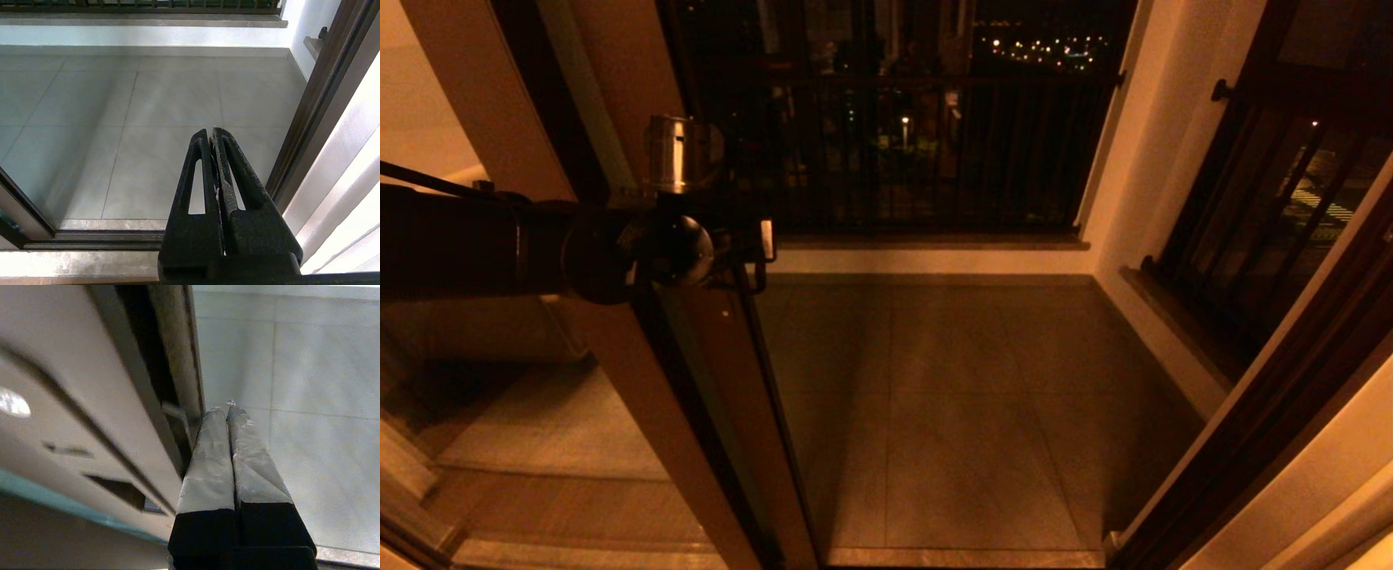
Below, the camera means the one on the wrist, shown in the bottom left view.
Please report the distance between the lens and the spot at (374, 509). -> ~105.0 cm.
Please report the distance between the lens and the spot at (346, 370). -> ~132.1 cm.
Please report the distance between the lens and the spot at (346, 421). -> ~121.6 cm.
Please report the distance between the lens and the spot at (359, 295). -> ~147.8 cm.
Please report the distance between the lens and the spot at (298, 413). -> ~125.8 cm.
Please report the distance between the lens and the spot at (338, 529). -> ~103.5 cm.
